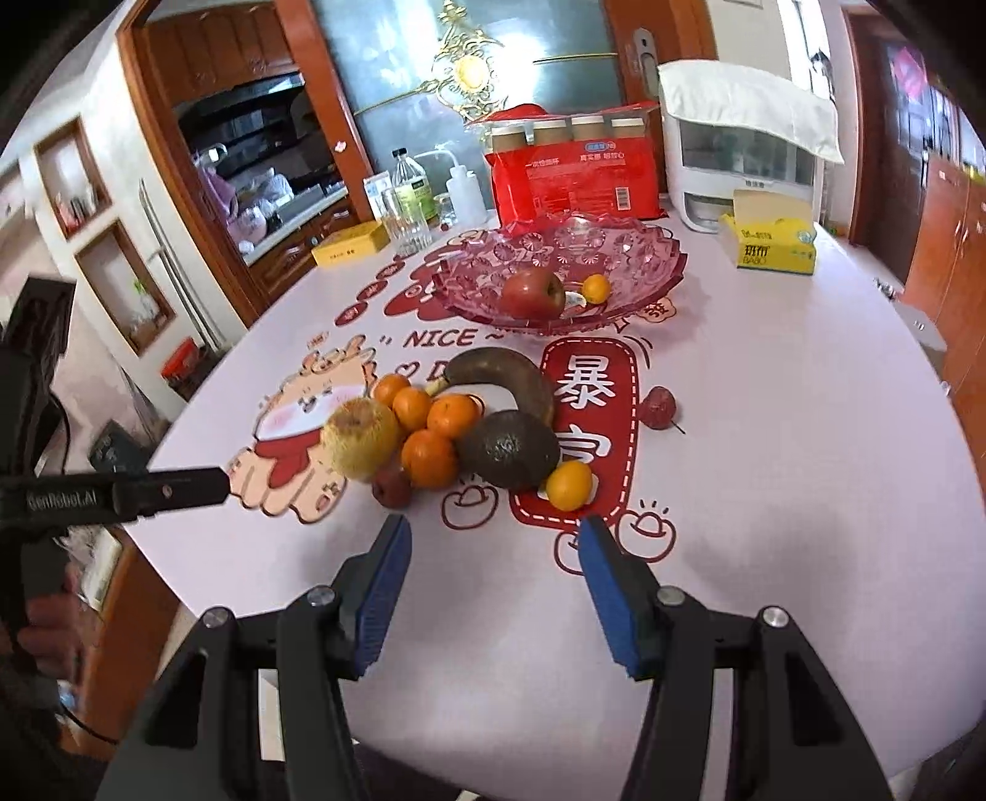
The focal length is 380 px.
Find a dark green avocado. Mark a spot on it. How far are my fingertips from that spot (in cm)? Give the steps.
Where the fingertips would meet: at (497, 528), depth ≈ 12.9 cm
Dark green avocado: at (511, 448), depth ≈ 25.2 cm
Ahead = object depth − fingertip depth = 25.2 − 12.9 = 12.3 cm
Right of the fingertips ≈ 1.1 cm
Down from the fingertips ≈ -2.0 cm
Total distance = √(ahead² + right² + down²) = √(12.3² + 1.1² + (-2.0)²) = 12.5 cm
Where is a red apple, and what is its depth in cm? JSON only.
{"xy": [532, 293], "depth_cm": 36.0}
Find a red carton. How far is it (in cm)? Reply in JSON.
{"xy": [597, 176], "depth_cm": 49.8}
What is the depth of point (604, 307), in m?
0.40
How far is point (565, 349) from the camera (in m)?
0.37
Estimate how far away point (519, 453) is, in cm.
25.0
